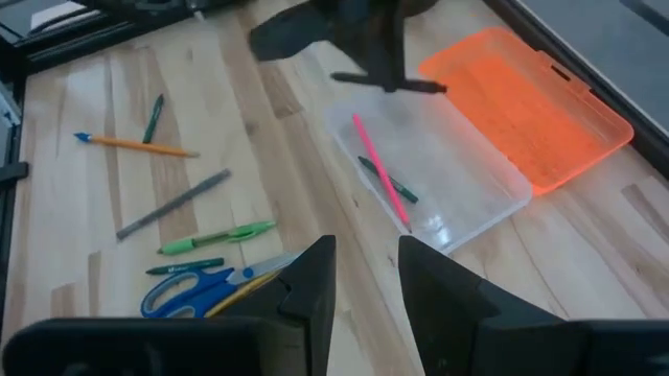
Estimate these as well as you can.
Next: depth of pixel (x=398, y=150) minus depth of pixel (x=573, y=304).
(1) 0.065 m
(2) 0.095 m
(2)
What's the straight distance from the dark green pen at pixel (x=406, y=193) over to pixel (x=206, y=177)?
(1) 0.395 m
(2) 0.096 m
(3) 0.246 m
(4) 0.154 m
(3)
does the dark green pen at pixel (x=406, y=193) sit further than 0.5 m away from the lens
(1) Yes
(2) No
(2)
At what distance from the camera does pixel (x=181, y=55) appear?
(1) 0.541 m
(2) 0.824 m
(1)
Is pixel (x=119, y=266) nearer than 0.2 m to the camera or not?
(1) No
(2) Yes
(1)
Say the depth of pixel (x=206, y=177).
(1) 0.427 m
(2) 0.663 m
(1)
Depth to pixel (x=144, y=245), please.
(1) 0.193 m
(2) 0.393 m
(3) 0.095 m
(2)
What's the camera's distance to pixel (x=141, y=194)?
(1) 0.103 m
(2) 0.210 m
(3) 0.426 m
(3)
